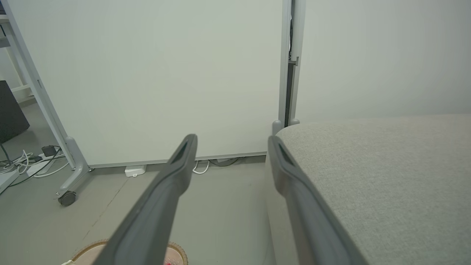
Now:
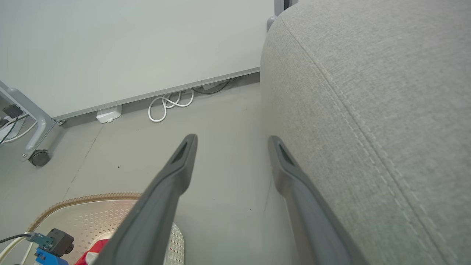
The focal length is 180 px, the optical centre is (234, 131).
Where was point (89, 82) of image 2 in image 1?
[132, 144]
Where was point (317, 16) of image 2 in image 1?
[299, 142]
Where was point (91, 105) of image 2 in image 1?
[123, 161]
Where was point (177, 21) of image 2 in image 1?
[210, 115]
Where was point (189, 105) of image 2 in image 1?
[204, 173]
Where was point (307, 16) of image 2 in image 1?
[294, 141]
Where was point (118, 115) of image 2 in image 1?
[143, 172]
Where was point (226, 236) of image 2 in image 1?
out of view
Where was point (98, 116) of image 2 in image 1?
[126, 170]
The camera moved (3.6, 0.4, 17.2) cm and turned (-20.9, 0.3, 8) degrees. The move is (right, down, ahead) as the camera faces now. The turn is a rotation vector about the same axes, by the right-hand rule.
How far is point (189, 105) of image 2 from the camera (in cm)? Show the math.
Same point in image 1: (204, 173)
Lens distortion: small
Without the rotation = (204, 173) rotated by (20.9, -0.3, -8) degrees = (205, 110)
Parallax in x = 205 - 189 = 16 px
Pixels from centre = 205 - 234 = -29 px
Depth = (focal length · move right - pixels from centre · move ahead) / parallax = (180 · 3.6 - (-29) · 17.2) / 16 = (648 - (-498.8)) / 16 = 1146.8 / 16 = 71.7 cm
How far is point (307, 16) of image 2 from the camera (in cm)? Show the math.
Same point in image 1: (294, 141)
Lens distortion: small
Without the rotation = (294, 141) rotated by (20.9, -0.3, -8) degrees = (292, 65)
Parallax in y = 65 - 16 = 49 px
Pixels from centre = 65 - 131 = -66 px
Depth = (focal length · move down - pixels from centre · move ahead) / parallax = (180 · 0.4 - (-66) · 17.2) / 49 = (72 - (-1135.2)) / 49 = 1207.2 / 49 = 24.6 cm
